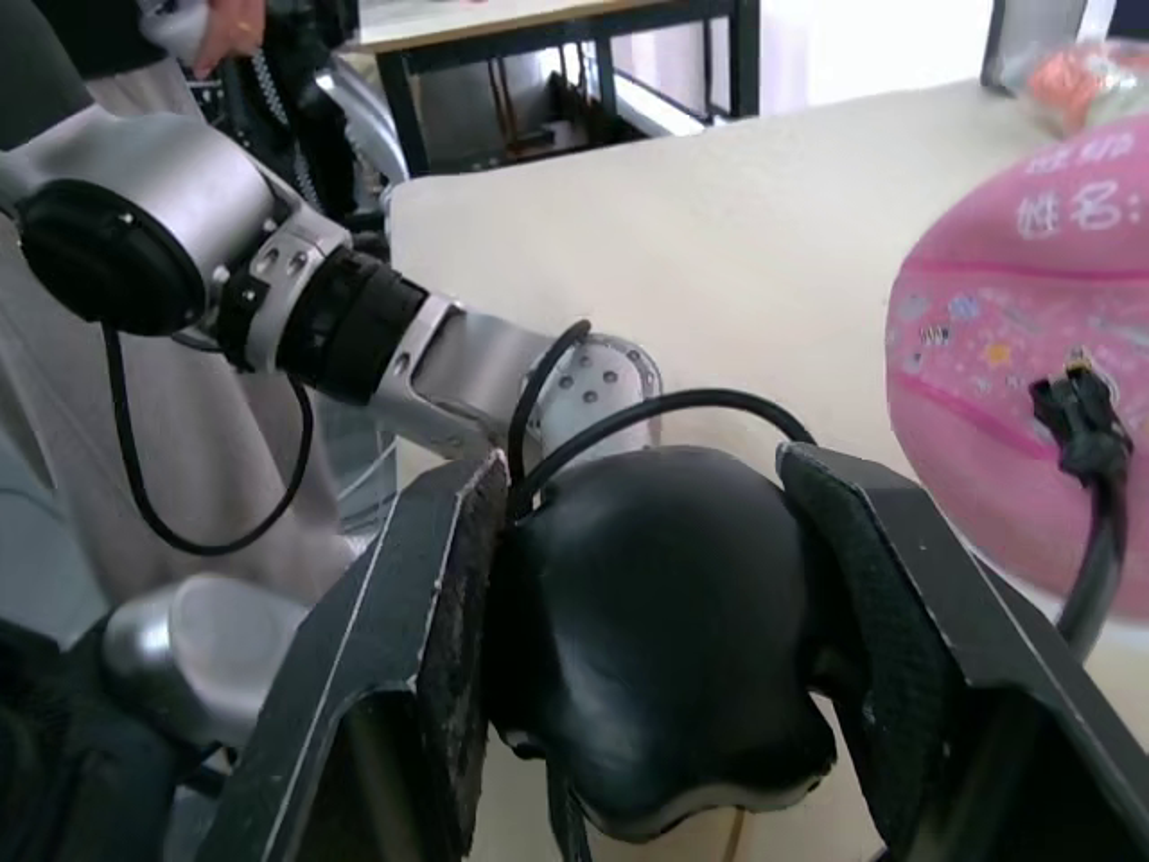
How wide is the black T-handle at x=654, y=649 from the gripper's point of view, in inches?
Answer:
1.4 in.
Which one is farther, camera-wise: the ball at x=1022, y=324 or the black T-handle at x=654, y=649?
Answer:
The ball.
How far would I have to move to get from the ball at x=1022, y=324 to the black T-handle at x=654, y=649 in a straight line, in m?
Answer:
0.208 m.
